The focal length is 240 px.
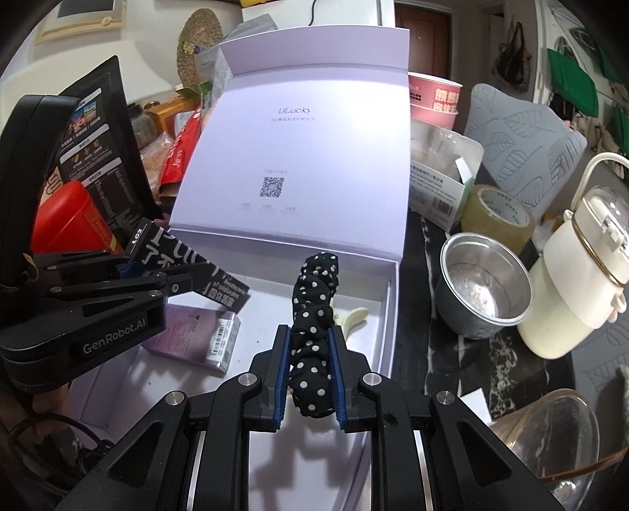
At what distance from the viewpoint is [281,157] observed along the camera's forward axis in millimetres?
198

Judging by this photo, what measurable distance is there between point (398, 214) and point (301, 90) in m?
0.171

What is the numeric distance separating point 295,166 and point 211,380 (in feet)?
0.631

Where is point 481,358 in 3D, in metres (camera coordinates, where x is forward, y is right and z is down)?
(0.164, 0.153, 0.080)

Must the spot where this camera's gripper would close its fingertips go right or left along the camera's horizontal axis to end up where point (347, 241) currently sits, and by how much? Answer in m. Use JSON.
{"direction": "right", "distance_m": 0.027}

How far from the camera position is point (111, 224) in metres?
0.234

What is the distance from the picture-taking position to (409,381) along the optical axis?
164 mm

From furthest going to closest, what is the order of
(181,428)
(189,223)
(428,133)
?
1. (428,133)
2. (189,223)
3. (181,428)

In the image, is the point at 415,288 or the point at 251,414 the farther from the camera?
the point at 415,288

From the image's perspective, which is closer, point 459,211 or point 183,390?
point 183,390

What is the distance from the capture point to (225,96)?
231 mm

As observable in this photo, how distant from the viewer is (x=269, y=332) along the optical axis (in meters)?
0.199

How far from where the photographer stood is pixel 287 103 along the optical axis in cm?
20.7

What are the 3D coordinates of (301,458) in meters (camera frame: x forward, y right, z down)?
(0.130, -0.005, 0.133)

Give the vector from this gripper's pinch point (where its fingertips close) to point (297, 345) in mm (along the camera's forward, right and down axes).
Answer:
(-20, -7, -1)

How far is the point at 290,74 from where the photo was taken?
0.215m

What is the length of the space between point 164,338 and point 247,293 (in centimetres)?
9.0

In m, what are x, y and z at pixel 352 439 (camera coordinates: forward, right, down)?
(0.138, 0.030, 0.120)

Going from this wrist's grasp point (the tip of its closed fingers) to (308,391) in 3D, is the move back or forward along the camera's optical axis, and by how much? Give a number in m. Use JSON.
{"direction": "back", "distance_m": 0.037}

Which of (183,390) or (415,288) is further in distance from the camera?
(415,288)

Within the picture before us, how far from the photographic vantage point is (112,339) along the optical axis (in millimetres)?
63

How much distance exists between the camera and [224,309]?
0.216m

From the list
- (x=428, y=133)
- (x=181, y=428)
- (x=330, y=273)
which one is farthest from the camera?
(x=428, y=133)

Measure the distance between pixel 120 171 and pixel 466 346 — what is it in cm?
41.9

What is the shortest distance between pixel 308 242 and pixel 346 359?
0.113m

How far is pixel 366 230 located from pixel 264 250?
86mm

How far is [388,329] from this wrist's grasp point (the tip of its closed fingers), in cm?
5.4
